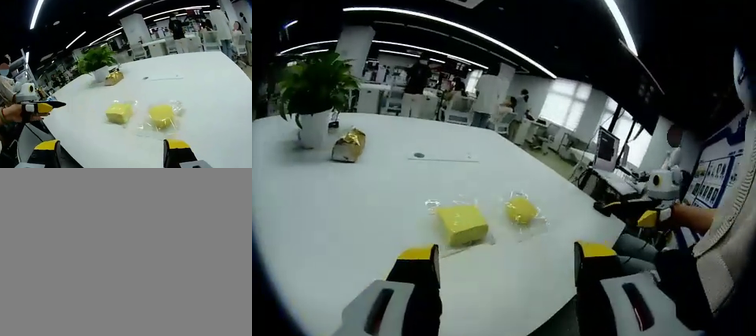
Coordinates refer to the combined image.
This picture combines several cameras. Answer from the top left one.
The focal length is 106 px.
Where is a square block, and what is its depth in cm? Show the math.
Position in the image: (119, 112)
Endpoints: (106, 113), (133, 113)
Span in pixels = 133 - 106 = 27 px
True span ≈ 10.5 cm
Distance from the camera = focal length × true span / span in pixels = 106 × 10.5 / 27 = 41.2 cm
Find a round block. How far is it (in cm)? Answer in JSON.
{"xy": [161, 115], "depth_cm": 28.1}
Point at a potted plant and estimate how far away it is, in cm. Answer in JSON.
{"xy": [96, 62], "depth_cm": 87.5}
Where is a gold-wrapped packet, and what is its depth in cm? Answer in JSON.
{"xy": [114, 79], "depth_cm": 78.1}
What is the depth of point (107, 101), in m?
0.594
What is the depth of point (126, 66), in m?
1.228
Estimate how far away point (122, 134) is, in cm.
33.4
